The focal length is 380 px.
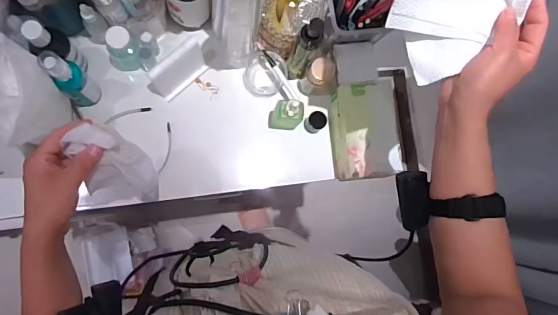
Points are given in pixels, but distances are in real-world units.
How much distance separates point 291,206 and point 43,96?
3.405ft

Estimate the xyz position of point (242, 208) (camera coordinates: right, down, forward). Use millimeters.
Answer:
(-136, 190, 1415)

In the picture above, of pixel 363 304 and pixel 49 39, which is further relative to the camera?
pixel 49 39

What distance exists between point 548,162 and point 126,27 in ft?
3.225

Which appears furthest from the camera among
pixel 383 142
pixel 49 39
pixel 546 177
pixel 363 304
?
pixel 546 177

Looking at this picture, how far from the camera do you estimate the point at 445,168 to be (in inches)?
16.27

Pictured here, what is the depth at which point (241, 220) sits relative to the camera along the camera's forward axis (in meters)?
1.426

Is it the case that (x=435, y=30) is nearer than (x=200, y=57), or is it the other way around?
(x=435, y=30)

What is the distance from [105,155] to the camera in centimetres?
44.7

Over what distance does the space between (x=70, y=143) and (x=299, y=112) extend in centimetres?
34.6

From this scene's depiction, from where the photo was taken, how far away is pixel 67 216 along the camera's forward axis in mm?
407

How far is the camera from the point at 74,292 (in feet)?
1.351

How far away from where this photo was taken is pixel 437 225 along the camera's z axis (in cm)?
42.9

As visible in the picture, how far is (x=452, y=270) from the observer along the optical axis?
41.1cm

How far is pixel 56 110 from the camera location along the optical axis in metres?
0.562

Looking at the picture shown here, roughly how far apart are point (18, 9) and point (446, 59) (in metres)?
0.606

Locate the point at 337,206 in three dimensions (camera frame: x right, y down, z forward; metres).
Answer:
(0.220, 0.185, 1.439)

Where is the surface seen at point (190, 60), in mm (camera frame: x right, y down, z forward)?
(-154, -167, 663)

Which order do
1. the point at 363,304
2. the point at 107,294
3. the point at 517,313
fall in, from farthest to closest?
the point at 107,294 → the point at 517,313 → the point at 363,304

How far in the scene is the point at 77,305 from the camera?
1.334ft

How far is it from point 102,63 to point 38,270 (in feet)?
1.347

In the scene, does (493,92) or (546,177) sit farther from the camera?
(546,177)

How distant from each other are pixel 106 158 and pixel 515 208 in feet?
3.449
